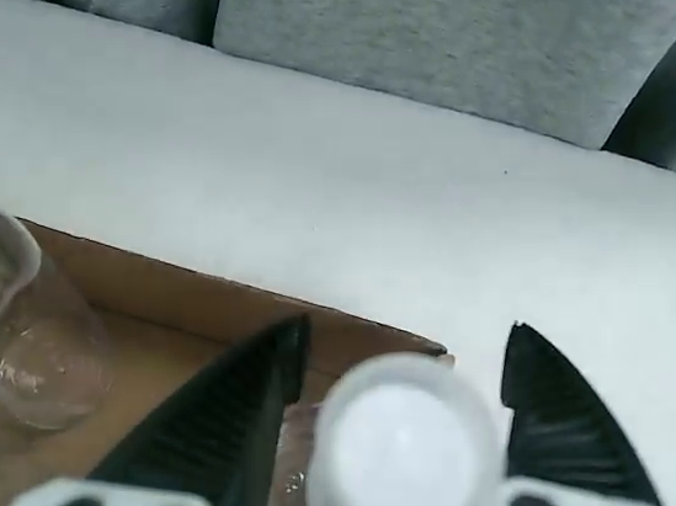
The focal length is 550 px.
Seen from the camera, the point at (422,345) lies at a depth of 164 millimeters.
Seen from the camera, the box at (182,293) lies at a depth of 186 millimeters.
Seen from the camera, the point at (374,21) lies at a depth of 238 millimeters.
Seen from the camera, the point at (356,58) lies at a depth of 262 millimeters.
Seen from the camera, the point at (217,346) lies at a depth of 215 millimeters.
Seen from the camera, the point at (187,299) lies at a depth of 189 millimeters.
